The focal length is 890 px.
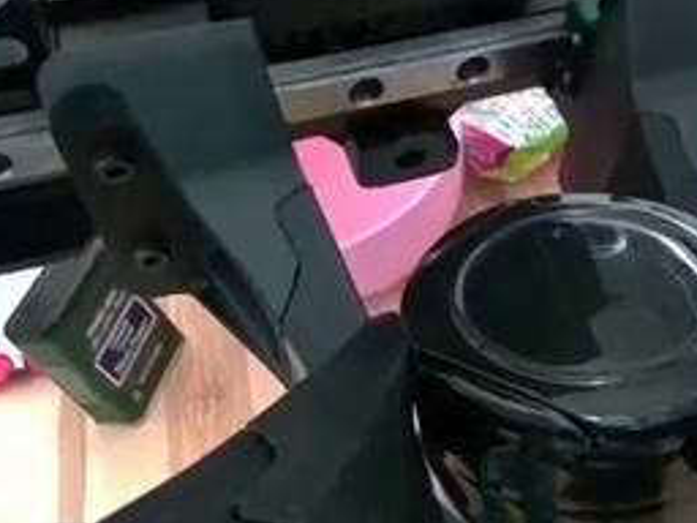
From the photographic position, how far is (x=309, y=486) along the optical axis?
0.223 ft

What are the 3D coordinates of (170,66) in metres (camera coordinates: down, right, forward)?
(-0.027, -0.024, 0.125)

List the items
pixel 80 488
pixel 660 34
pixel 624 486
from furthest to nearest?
pixel 80 488, pixel 660 34, pixel 624 486

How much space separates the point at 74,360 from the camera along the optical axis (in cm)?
45.3

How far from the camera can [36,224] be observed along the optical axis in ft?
0.546

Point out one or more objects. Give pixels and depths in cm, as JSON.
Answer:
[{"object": "lid", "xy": [592, 322], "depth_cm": 9.5}]

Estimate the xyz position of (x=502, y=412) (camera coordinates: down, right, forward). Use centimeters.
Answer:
(1.5, 1.6, 8.9)

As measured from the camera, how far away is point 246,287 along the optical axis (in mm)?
126

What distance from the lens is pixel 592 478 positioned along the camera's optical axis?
0.088 meters

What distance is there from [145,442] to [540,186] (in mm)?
249

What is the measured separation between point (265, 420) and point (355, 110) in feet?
0.298

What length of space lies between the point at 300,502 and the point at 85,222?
11.4 centimetres

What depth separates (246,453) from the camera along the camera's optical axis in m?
0.075

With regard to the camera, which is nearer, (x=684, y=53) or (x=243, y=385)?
(x=684, y=53)

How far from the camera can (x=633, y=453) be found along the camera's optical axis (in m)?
0.085

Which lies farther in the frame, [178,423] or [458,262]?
[178,423]

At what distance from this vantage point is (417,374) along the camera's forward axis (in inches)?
3.81

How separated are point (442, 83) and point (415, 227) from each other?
10.65 inches
